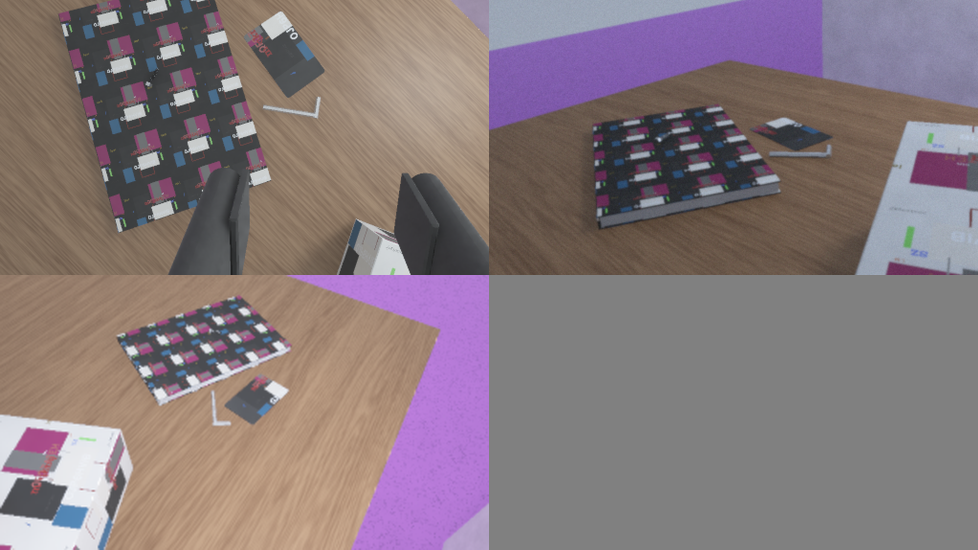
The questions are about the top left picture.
<question>In this picture, the card is left of the gripper or right?</question>
<answer>Left.</answer>
<question>Gripper aimed at the hex key, within 0.04 m?</question>
<answer>No.</answer>
<question>How far forward along the gripper's axis does the book sit relative to the gripper's fingertips?</question>
<answer>Approximately 0.27 m.</answer>
<question>Looking at the image, how far left or right of the fingertips is the bolt?</question>
<answer>Left by 0.15 m.</answer>
<question>How far do I shift left or right to line up with the book?</question>
<answer>Left by 0.14 m.</answer>
<question>Forward distance along the gripper's axis, fingertips to the bolt?</question>
<answer>Approximately 0.28 m.</answer>
<question>What's the approach-axis offset to the card from the fingertips?</question>
<answer>Approximately 0.32 m.</answer>
